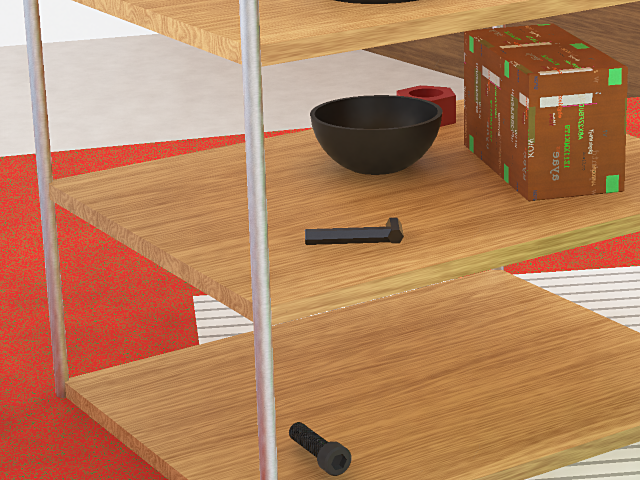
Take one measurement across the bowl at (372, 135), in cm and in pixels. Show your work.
True span ~ 7.7 cm
Endpoints: (315, 135), (436, 135)
Span in pixels = 436 - 315 = 121 px
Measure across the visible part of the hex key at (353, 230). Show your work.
True span ~ 5.6 cm
Endpoints: (305, 231), (402, 230)
Span in pixels = sqrt((402 - 305)**2 + (231 - 230)**2) = 97 px
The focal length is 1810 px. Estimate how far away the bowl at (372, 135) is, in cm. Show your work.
Depth = focal length * true span / span in pixels = 1810 * 7.7 / 121 = 115.2 cm
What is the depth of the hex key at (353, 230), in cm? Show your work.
Depth = focal length * true span / span in pixels = 1810 * 5.6 / 97 = 104.5 cm
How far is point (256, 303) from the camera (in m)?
0.941
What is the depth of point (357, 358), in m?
1.236
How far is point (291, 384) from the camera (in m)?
1.198
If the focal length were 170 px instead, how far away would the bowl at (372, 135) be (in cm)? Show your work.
Depth = focal length * true span / span in pixels = 170 * 7.7 / 121 = 10.8 cm
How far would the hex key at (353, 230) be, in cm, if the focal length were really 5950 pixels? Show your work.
Depth = focal length * true span / span in pixels = 5950 * 5.6 / 97 = 343.5 cm
